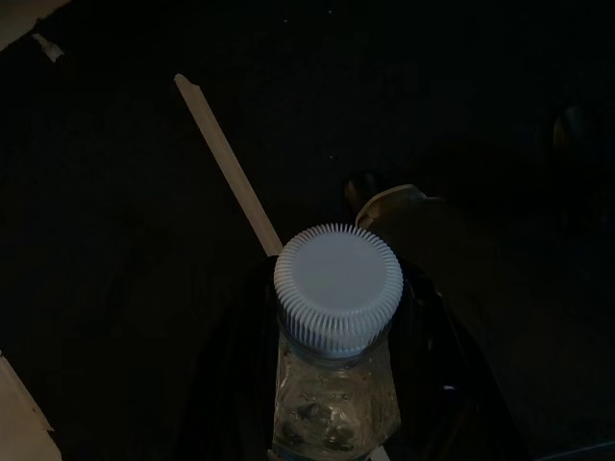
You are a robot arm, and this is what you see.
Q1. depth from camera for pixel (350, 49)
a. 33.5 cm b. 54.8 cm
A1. b. 54.8 cm

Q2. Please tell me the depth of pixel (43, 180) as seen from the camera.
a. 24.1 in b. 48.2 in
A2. a. 24.1 in

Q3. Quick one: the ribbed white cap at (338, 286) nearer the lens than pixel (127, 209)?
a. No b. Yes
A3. b. Yes

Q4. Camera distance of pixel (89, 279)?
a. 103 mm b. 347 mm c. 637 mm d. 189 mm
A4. c. 637 mm

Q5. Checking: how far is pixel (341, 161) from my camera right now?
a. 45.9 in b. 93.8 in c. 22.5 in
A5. c. 22.5 in

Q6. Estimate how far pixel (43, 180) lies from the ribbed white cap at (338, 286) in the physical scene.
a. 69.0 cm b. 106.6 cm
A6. a. 69.0 cm

